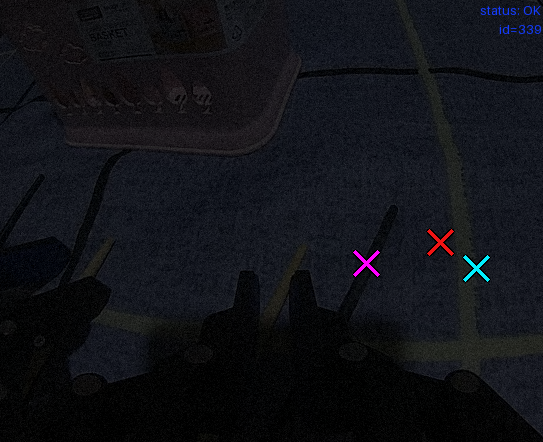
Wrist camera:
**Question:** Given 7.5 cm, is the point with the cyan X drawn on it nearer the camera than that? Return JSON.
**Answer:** {"value": false}

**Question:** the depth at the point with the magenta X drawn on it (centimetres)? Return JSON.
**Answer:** {"value_cm": 13}

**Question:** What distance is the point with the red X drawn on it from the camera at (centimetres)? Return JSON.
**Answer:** {"value_cm": 13}

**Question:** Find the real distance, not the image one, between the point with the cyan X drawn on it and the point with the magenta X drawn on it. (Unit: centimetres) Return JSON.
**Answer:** {"value_cm": 4}

